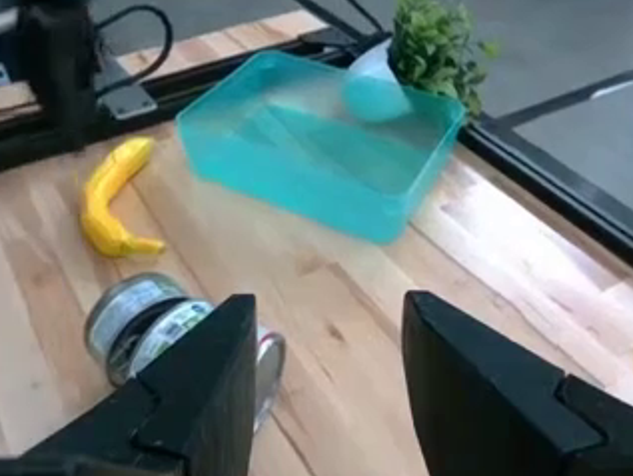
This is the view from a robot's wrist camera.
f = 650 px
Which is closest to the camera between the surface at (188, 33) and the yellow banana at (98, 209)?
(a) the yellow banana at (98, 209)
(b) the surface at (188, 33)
(a)
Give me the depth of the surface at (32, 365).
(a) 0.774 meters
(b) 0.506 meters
(b)
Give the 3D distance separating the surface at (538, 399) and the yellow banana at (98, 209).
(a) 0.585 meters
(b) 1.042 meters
(a)
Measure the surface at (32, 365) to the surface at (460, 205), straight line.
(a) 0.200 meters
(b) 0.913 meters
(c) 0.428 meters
(c)
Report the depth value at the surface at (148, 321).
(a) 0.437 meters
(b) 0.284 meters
(a)
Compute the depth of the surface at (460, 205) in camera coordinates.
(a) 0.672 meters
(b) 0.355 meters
(a)
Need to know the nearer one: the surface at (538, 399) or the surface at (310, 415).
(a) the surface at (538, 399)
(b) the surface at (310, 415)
(a)
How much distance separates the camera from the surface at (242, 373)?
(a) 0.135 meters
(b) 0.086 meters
(b)
